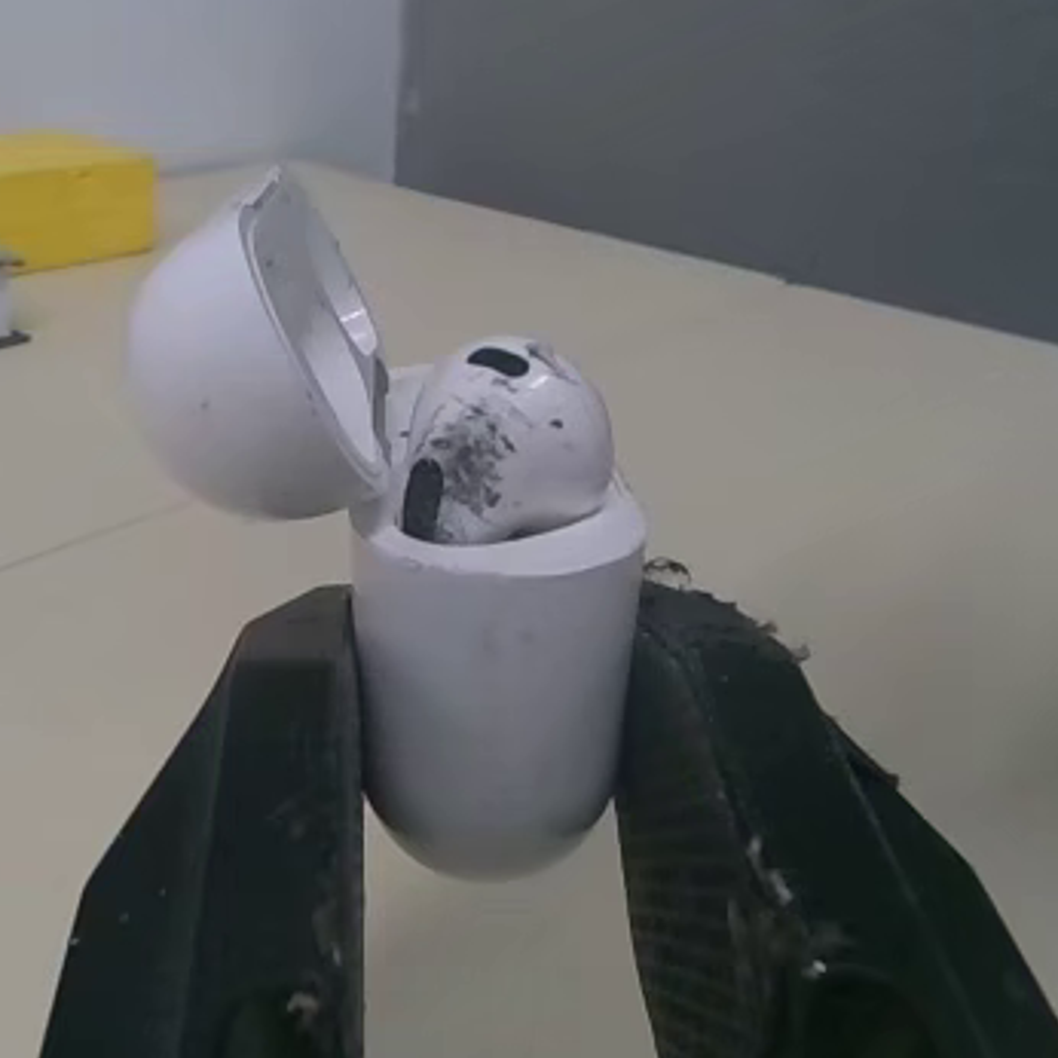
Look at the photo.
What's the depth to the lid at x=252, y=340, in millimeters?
Roughly 71 mm
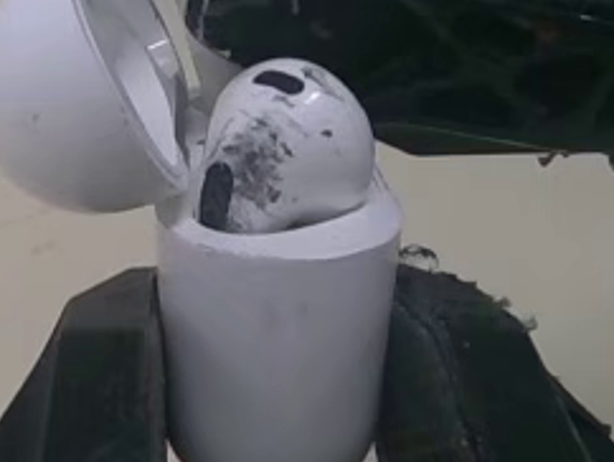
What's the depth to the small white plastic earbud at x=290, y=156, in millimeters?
Roughly 77 mm
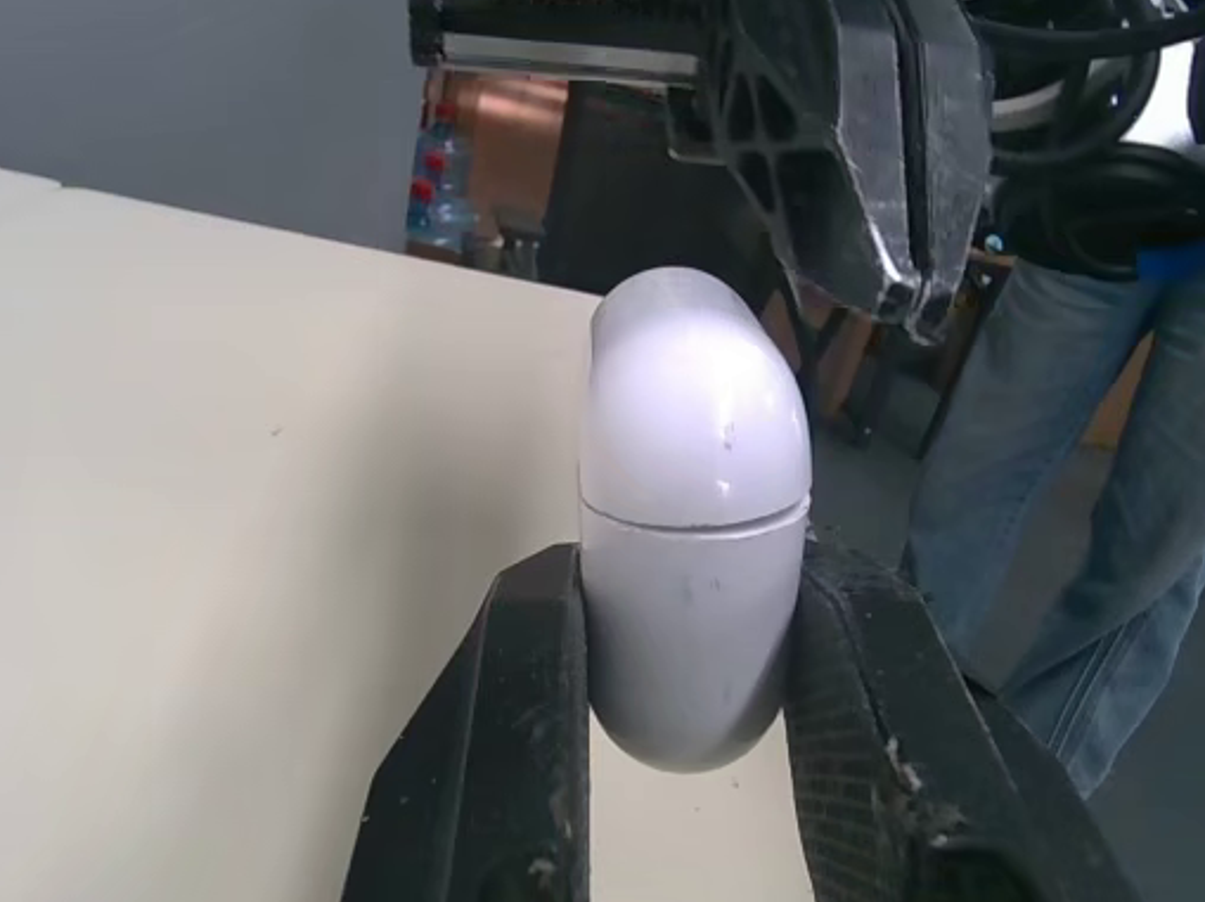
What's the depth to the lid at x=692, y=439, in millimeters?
Roughly 77 mm
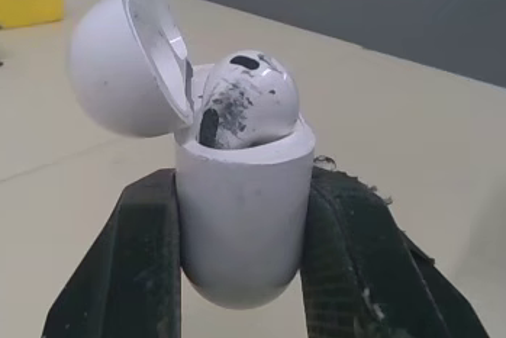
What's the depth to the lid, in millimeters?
Roughly 72 mm
